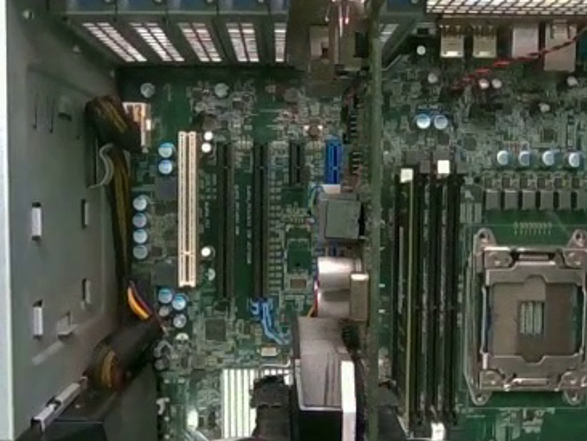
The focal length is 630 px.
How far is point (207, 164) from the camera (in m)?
0.36
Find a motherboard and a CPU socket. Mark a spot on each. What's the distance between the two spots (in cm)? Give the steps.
Motherboard: at (533, 183), depth ≈ 36.2 cm
CPU socket: at (533, 292), depth ≈ 36.2 cm
Difference in the image plane ≈ 6.3 cm
Depth difference = 36.2 − 36.2 = 0.0 cm
Distance = √(difference in the image plane² + depth difference²) = √(6.3² + 0.0²) = 6.3 cm
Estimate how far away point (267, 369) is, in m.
0.36
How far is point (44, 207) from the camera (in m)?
0.25
